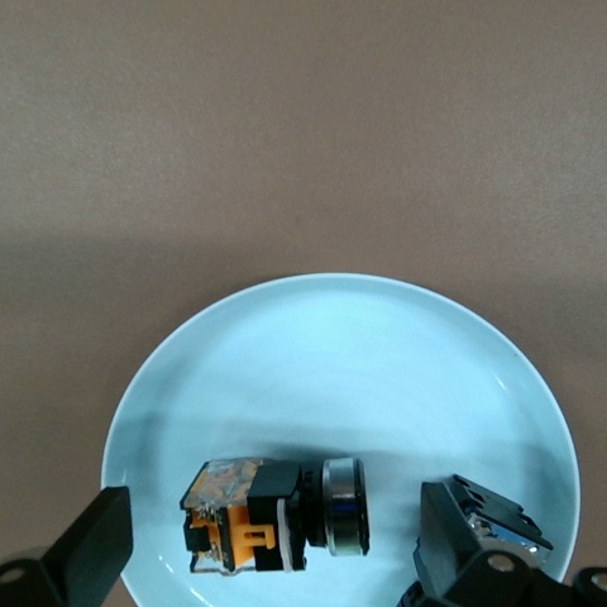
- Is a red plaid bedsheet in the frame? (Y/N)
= N
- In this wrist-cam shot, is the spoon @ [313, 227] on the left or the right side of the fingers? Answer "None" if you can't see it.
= None
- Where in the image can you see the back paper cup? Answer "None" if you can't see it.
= None
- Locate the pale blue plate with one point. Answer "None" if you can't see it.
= [345, 368]
